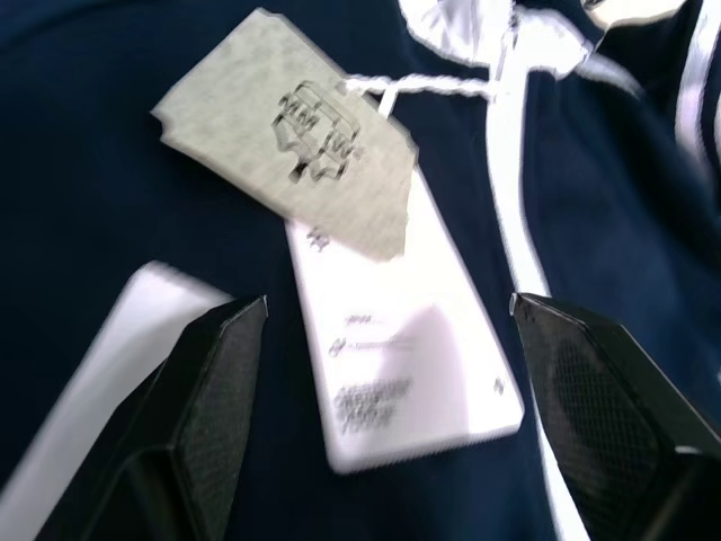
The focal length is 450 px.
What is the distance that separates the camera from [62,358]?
0.078m

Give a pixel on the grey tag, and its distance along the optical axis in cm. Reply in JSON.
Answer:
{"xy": [299, 147], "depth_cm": 11.6}

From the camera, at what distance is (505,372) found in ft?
0.397

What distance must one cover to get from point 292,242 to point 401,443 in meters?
0.052

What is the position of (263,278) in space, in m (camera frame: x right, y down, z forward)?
(-0.021, 0.002, 0.102)

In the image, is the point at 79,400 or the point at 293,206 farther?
the point at 293,206

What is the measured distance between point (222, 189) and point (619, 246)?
0.522 feet

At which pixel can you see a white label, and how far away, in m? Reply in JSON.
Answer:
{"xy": [406, 373], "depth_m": 0.104}

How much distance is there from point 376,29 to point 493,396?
13.3 cm

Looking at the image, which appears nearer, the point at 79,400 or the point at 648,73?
the point at 79,400

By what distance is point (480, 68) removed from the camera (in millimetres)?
185

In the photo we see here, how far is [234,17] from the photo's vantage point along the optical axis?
0.126 meters

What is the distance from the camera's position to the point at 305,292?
0.101m

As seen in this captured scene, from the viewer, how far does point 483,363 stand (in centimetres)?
11.8

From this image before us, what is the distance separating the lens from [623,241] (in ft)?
0.604

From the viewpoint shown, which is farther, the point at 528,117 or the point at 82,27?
the point at 528,117

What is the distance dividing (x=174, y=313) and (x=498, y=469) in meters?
0.085

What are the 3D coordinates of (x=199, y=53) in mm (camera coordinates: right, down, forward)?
(-41, -57, 116)

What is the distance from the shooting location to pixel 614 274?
0.174 m
